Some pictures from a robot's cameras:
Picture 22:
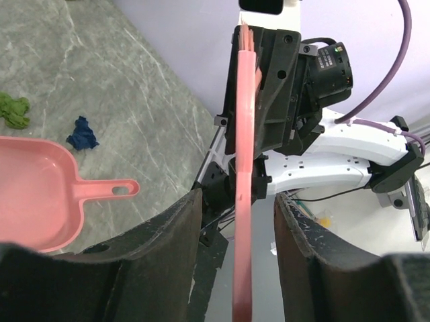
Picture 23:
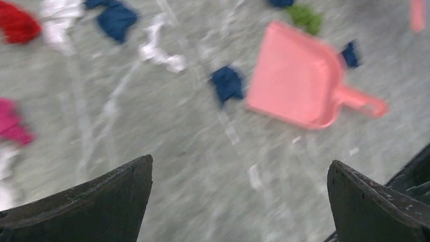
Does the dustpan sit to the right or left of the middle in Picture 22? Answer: left
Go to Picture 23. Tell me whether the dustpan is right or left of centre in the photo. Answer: right
